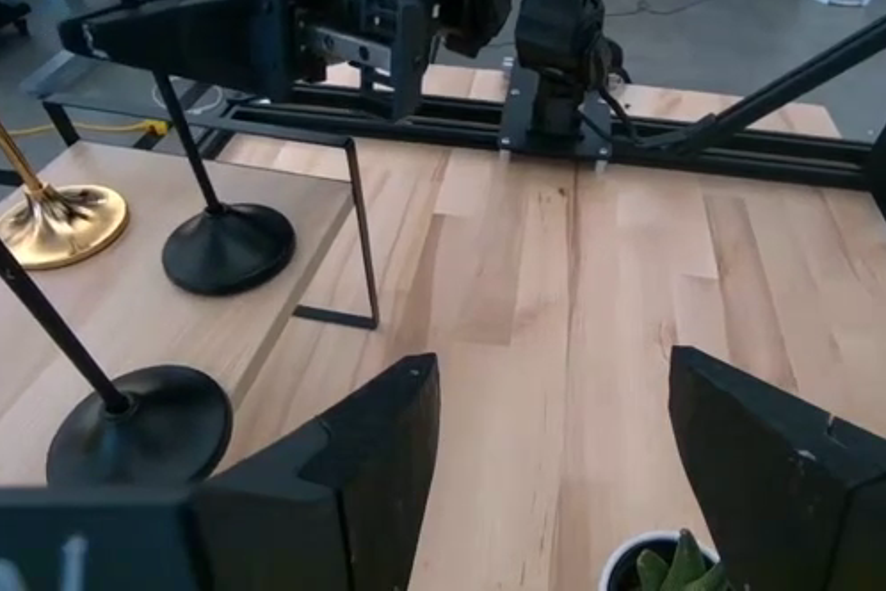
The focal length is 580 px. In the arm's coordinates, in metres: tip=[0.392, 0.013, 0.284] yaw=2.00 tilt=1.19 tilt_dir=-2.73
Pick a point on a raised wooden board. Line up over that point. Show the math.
Raised wooden board: at (317, 234)
Where the gripper would land: below the image
Gap right in the image: about -0.114 m
Gap up in the image: about 0.196 m
Image right, in the arm's axes = (cos(yaw), sin(yaw)) = (cos(2.00), sin(2.00)) = (-0.416, 0.909)
Image up, in the arm's axes = (-sin(yaw), cos(yaw)) = (-0.909, -0.416)
Move = gap right * image right + gap up * image up = -0.114 * (-0.416, 0.909) + 0.196 * (-0.909, -0.416) = (-0.131, -0.185) m
Target = tip + move = (0.392, 0.013) + (-0.131, -0.185) = (0.261, -0.172) m
Length of the move = sqrt((-0.131)^2 + (-0.185)^2) = 0.227 m
Lined up before moving (within 0.02 m)? 0.227 >= 0.02, so no
